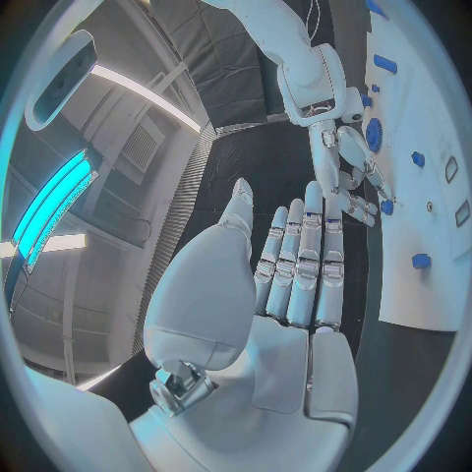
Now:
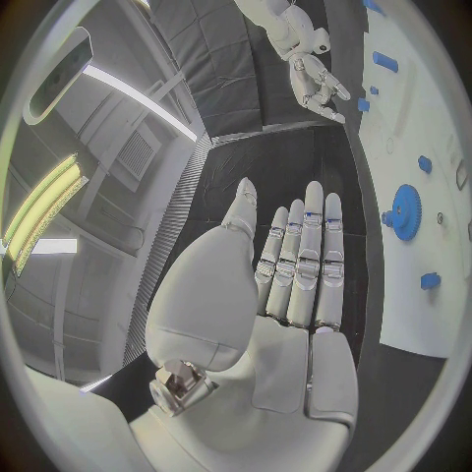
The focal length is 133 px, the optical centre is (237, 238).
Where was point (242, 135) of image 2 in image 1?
[247, 124]
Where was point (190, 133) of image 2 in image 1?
[193, 123]
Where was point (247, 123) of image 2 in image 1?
[251, 113]
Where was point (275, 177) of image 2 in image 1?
[280, 167]
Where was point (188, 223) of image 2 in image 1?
[194, 214]
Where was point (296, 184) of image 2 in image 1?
[300, 174]
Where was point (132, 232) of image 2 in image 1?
[138, 224]
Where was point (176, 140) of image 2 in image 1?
[179, 131]
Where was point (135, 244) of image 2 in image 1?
[142, 236]
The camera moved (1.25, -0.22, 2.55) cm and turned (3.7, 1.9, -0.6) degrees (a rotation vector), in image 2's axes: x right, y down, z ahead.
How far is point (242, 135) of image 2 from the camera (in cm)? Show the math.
Match in image 1: (247, 124)
Lens distortion: too large to triangulate
Estimated depth ≈ 130.9 cm
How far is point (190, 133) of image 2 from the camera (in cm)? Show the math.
Match in image 1: (193, 123)
Lens distortion: too large to triangulate
Estimated depth ≈ 174.8 cm
